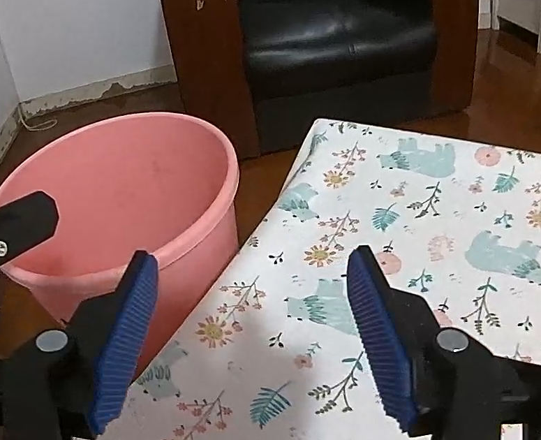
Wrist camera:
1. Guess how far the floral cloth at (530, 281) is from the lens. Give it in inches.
9.9in from the camera.
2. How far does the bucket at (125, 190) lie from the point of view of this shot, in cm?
Estimated at 45.3cm.
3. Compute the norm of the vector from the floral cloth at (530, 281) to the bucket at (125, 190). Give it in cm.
Looks like 39.7cm.
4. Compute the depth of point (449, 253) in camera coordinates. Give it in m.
Maybe 0.285m.
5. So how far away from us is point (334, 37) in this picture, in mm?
It's about 1059mm away.
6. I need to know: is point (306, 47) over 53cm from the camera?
yes
